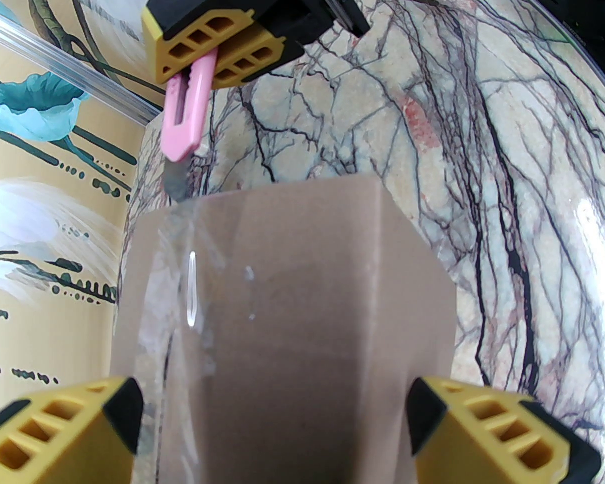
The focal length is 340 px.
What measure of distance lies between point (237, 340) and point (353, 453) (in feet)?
0.163

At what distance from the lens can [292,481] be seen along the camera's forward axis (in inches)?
3.06

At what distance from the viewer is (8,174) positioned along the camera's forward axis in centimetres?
36.3

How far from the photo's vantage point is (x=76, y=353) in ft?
1.344

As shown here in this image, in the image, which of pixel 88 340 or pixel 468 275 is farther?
pixel 88 340

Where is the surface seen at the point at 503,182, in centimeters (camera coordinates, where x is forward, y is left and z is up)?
(21.8, -15.6, 4.4)

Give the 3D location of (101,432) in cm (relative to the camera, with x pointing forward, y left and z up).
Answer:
(6.2, 5.0, -4.9)

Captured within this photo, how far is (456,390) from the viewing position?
78 millimetres

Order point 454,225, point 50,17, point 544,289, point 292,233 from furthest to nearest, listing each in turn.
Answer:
point 50,17 → point 454,225 → point 544,289 → point 292,233

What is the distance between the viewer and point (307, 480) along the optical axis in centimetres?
7.6

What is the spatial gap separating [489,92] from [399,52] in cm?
11.9

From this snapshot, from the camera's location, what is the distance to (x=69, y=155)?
481 mm

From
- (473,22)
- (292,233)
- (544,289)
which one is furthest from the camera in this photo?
(473,22)

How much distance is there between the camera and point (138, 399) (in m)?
0.088

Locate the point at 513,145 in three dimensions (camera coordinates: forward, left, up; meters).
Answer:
(0.219, -0.173, 0.076)

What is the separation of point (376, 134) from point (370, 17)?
0.202 metres

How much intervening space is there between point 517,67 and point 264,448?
0.344 m

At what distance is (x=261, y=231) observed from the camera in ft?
0.353

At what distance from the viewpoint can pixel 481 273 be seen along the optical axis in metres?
0.211

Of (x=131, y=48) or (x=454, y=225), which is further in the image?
(x=131, y=48)

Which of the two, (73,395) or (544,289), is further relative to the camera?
(544,289)

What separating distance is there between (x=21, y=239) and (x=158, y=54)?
45.8cm

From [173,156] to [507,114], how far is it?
26.1cm
